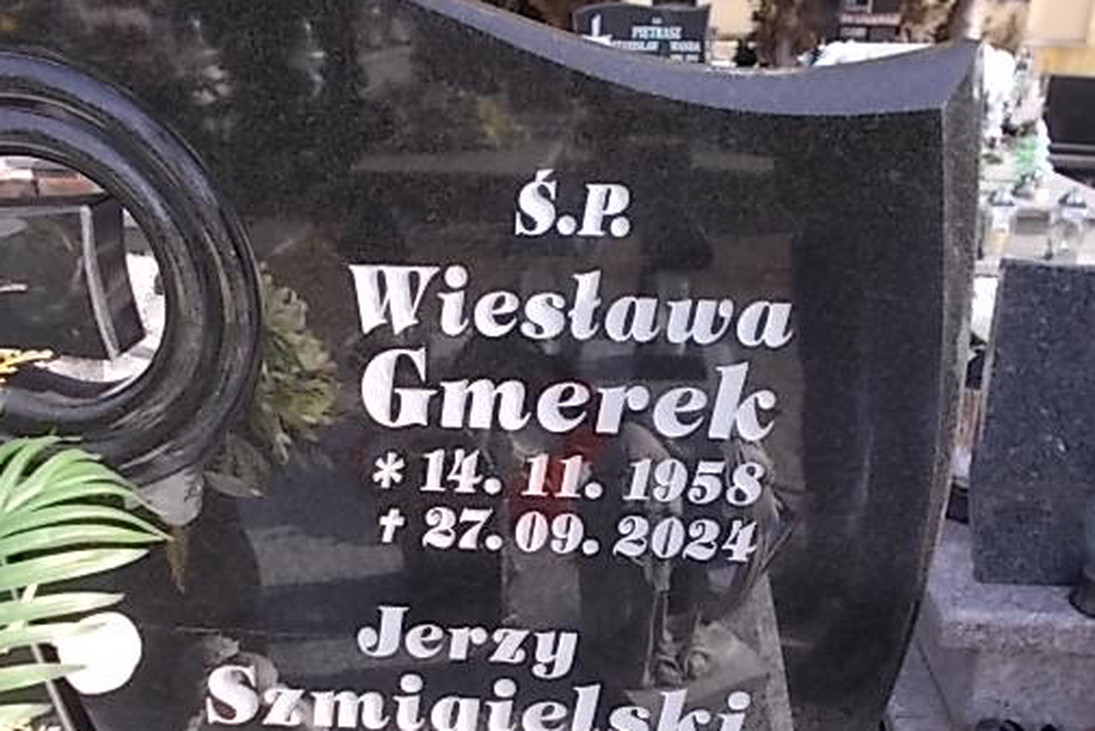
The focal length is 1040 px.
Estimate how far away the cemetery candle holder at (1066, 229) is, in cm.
375.0
